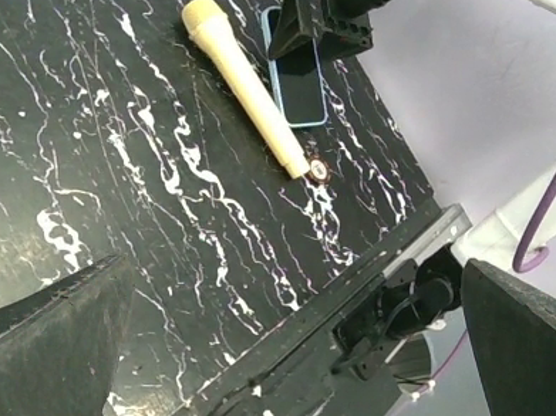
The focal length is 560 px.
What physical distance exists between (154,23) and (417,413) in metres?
0.55

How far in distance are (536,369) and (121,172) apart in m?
0.47

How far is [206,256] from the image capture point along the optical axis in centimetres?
55.7

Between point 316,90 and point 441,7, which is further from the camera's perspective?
point 441,7

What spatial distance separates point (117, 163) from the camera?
0.53 m

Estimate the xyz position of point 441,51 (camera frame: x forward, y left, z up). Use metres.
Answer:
(0.810, -0.243, 0.232)

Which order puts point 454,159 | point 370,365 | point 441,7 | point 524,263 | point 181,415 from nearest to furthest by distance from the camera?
point 181,415 → point 524,263 → point 370,365 → point 441,7 → point 454,159

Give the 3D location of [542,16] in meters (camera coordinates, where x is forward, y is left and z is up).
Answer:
(0.711, -0.349, 0.253)

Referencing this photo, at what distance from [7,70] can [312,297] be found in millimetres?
377

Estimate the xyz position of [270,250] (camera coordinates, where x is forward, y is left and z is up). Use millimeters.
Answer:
(614, 7, -47)

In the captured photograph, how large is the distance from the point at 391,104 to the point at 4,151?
0.59 meters

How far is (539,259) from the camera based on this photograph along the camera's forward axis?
55.1cm

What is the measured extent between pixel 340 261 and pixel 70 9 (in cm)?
40.5

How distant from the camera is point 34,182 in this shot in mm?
475

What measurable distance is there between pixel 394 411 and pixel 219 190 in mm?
327

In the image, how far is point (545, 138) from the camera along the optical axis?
0.77m

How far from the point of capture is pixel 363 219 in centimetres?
73.6

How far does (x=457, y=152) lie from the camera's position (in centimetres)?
85.5

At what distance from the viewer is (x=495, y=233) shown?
0.55 metres

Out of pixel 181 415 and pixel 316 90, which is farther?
pixel 316 90

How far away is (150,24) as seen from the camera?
621mm

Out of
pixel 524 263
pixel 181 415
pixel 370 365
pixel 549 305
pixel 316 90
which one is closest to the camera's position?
pixel 549 305

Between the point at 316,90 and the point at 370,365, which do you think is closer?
the point at 370,365
